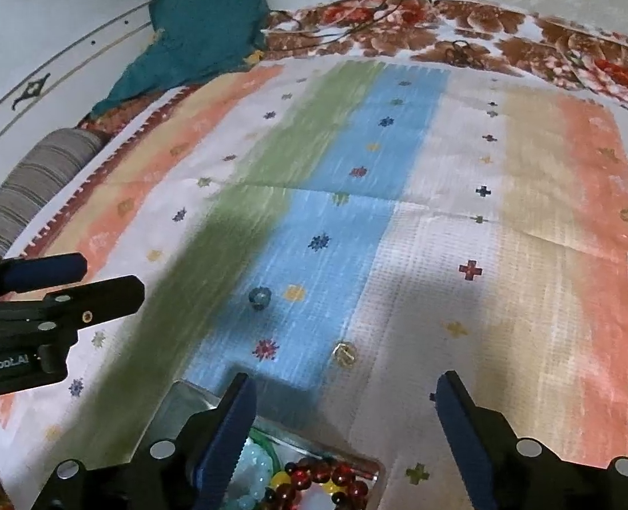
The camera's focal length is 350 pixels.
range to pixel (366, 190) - 0.370 m
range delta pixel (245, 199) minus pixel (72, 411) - 0.137 m
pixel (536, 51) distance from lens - 0.546 m
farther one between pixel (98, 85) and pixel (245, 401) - pixel (98, 85)
